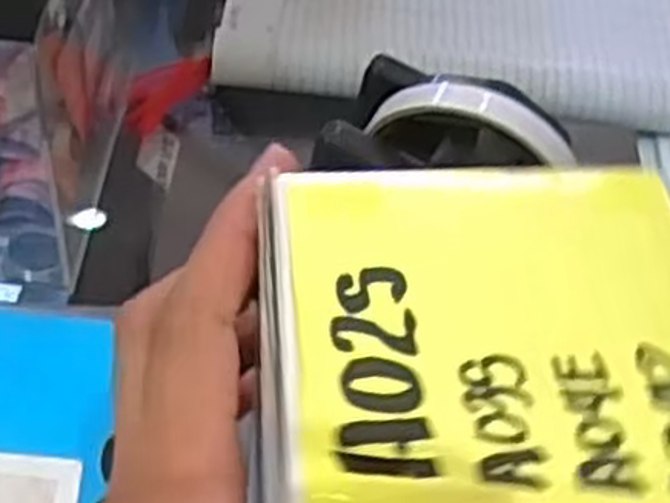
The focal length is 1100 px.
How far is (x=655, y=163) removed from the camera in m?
0.51

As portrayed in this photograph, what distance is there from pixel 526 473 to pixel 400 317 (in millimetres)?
40

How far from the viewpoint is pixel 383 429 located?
0.21 metres

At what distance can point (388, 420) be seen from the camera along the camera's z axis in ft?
0.71

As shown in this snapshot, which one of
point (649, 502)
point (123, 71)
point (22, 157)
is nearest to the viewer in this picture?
point (649, 502)

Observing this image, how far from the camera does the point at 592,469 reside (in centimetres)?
21.5

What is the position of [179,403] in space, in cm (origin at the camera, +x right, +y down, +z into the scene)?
(-3.6, 3.5, 25.8)

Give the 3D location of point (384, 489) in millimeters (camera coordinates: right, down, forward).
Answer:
(9, 44, 209)

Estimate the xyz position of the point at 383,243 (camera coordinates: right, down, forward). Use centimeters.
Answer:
(1.1, -0.2, 24.2)

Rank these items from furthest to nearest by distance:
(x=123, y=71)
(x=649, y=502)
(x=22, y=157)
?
(x=123, y=71), (x=22, y=157), (x=649, y=502)

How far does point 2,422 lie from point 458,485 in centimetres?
24.4

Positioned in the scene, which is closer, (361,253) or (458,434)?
(458,434)

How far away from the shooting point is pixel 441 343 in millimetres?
228

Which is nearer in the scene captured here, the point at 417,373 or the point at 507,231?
the point at 417,373

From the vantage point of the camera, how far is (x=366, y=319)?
230 millimetres

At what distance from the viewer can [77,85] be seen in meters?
0.42

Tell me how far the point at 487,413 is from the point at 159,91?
33.2cm

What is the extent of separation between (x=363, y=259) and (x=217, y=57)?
27.9 cm

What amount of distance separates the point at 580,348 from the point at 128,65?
0.34 m

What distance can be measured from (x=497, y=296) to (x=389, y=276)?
23 mm

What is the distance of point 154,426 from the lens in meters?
0.26

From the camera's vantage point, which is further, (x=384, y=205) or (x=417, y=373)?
(x=384, y=205)

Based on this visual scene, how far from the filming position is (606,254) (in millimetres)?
247
